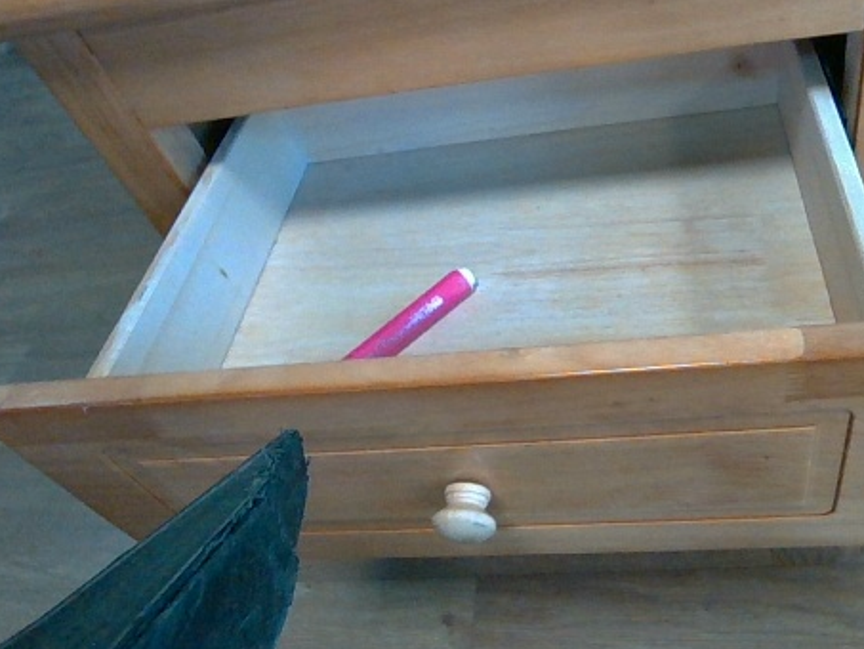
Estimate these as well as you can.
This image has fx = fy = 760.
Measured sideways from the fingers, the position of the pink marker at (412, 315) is 7.9 centimetres to the left.
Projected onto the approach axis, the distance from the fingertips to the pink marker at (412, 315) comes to 27.2 centimetres.
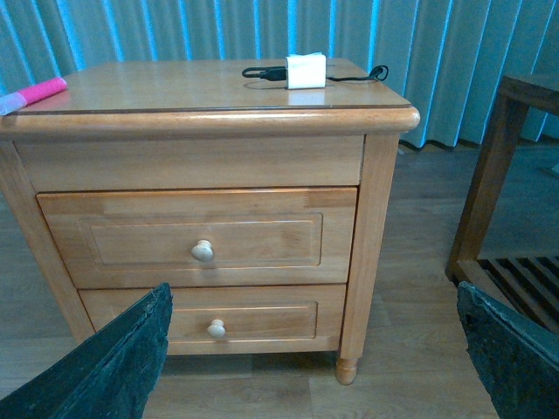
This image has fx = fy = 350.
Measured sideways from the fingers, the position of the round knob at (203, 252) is 10.2 centimetres to the left.
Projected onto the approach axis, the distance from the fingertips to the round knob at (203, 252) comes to 26.1 centimetres.
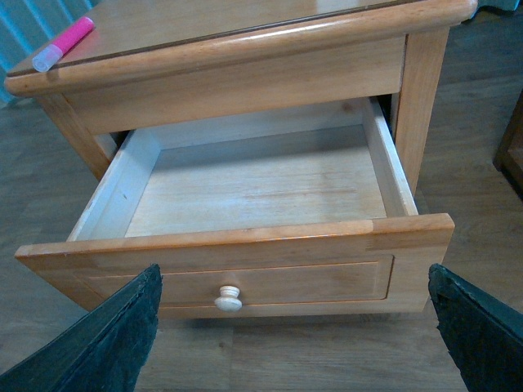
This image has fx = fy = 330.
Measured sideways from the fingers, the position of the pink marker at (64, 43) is 23.4 centimetres to the left.
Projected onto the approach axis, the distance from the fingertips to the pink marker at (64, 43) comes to 32.9 centimetres.
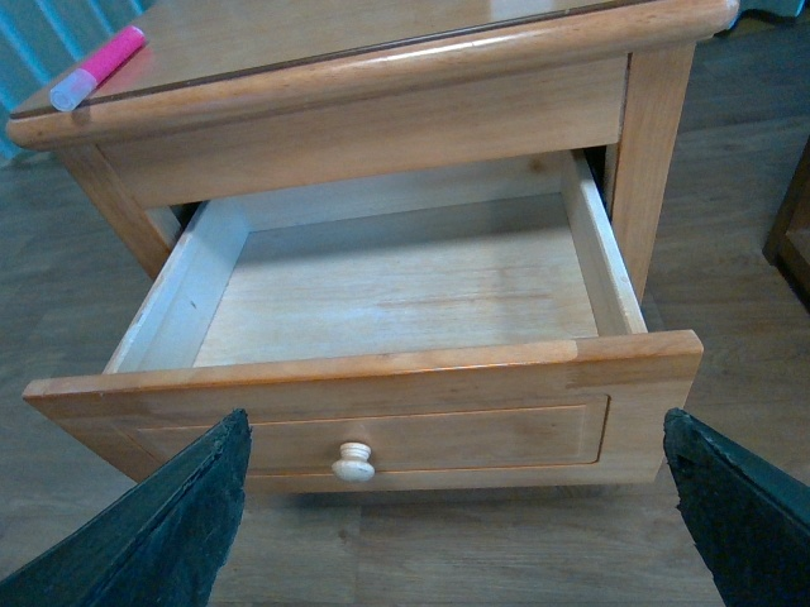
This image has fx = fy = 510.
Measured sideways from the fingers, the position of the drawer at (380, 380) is 2.2 centimetres to the left.
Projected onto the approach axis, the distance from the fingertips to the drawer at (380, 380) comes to 12.7 centimetres.
